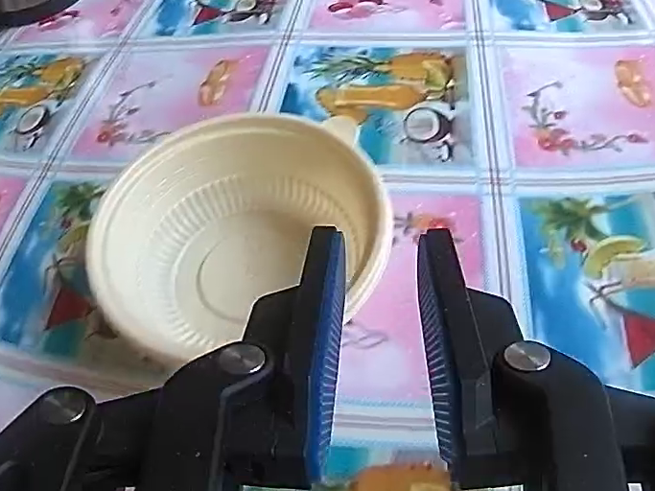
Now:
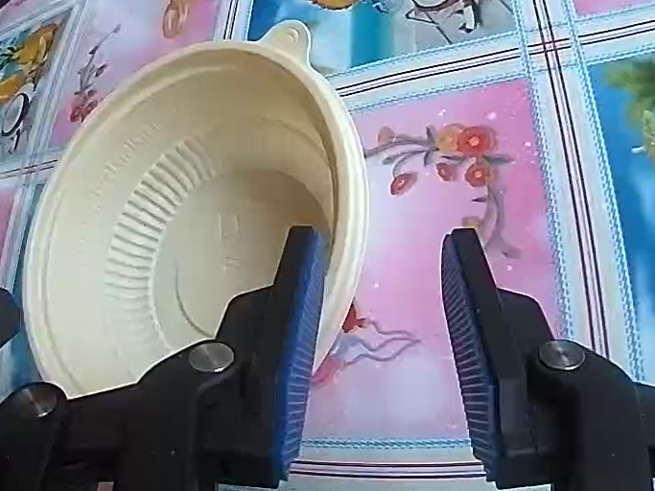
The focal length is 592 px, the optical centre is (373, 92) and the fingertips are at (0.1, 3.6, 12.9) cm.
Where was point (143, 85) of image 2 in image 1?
[212, 129]
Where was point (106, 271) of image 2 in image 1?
[143, 256]
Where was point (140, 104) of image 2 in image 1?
[206, 141]
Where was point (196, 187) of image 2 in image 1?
[224, 214]
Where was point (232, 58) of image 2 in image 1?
[296, 128]
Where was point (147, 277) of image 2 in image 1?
[171, 269]
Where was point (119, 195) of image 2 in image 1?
[166, 204]
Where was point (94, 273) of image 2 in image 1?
[135, 255]
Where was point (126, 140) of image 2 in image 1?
[183, 165]
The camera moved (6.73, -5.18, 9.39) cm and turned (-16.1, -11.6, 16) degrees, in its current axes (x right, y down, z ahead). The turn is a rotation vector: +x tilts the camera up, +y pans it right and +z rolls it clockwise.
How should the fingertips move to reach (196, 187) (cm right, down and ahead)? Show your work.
Match in image 1: (224, 214)
Lens distortion: small
Without the rotation = (224, 214) rotated by (16.1, 11.6, -16) degrees = (363, 65)
Shift in x = 363 - 196 = 167 px
Pixels from centre = 363 - 373 = -10 px
Depth = (focal length * move right - pixels from centre * move ahead) / shift = (592 * 6.73 - (-10) * 9.39) / 167 = (3984.16 - (-93.9)) / 167 = 4078.06 / 167 = 24.4 cm
Right of the camera ~ -7.6 cm
Down from the camera ~ 4.1 cm
From the fingertips = (right, down, depth) - fingertips = (-7.6, 4.1, 24.4) - (0.1, 3.6, 12.9) = (-7.7, 0.5, 11.5) cm
Between the fingers? no
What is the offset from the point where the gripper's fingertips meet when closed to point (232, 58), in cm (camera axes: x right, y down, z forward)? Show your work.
Match in image 1: (296, 128)
Lens distortion: small
Without the rotation = (296, 128) rotated by (16.1, 11.6, -16) degrees = (405, -35)
Shift in x = 405 - 232 = 173 px
Pixels from centre = 405 - 373 = 32 px
Depth = (focal length * move right - pixels from centre * move ahead) / shift = (592 * 6.73 - 32 * 9.39) / 173 = (3984.16 - 300.48) / 173 = 3683.68 / 173 = 21.3 cm
Right of the camera = (x - centre x) * depth / focal length = (232 - 373) * 21.3 / 592 = -5.1 cm
Down from the camera = (y - centre y) * depth / focal length = (58 - 92) * 21.3 / 592 = -1.2 cm
From the fingertips = (right, down, depth) - fingertips = (-5.1, -1.2, 21.3) - (0.1, 3.6, 12.9) = (-5.2, -4.8, 8.4) cm
Between the fingers? no
